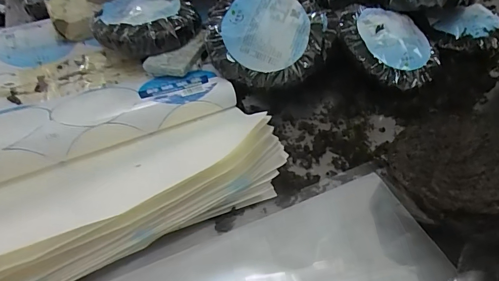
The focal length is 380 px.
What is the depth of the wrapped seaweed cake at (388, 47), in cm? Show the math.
Edge pixels: (352, 5), (422, 86)
True span: about 20.3 cm
Span in the image = sqrt((422 - 352)^2 + (86 - 5)^2) = 107 px
Distance from the camera = focal length * true span / span in the image = 380 * 20.3 / 107 = 72.1 cm
